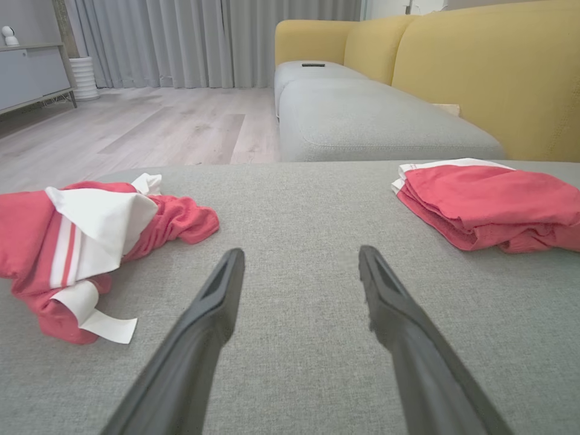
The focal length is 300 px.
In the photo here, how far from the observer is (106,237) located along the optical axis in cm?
22.2

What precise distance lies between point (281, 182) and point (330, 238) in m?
0.145

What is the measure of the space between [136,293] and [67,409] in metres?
0.090

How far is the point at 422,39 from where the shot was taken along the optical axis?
1305mm

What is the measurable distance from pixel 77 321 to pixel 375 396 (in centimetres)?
20.1

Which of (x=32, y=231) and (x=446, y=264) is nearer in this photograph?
(x=32, y=231)

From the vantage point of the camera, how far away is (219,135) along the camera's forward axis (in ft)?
6.452

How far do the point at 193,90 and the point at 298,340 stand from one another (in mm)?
3790

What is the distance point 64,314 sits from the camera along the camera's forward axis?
195 mm

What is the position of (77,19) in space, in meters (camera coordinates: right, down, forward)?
(-2.288, -2.144, 3.209)

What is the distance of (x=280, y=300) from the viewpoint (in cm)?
23.6

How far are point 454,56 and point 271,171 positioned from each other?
1.018 metres

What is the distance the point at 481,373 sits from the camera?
0.619 ft

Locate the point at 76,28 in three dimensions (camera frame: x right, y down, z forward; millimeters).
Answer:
(-2296, -2041, 3205)

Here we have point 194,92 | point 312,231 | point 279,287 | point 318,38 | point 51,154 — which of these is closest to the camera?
point 279,287

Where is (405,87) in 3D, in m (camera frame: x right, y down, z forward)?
(0.579, -0.655, 1.478)

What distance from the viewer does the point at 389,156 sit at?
0.729m

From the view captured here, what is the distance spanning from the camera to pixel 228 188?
40.6 centimetres

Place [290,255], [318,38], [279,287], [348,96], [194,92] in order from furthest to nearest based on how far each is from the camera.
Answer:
[194,92] → [318,38] → [348,96] → [290,255] → [279,287]

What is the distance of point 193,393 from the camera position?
63 millimetres

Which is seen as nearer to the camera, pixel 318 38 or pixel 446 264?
pixel 446 264

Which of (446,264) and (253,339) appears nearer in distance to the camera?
(253,339)

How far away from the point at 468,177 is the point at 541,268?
0.403ft
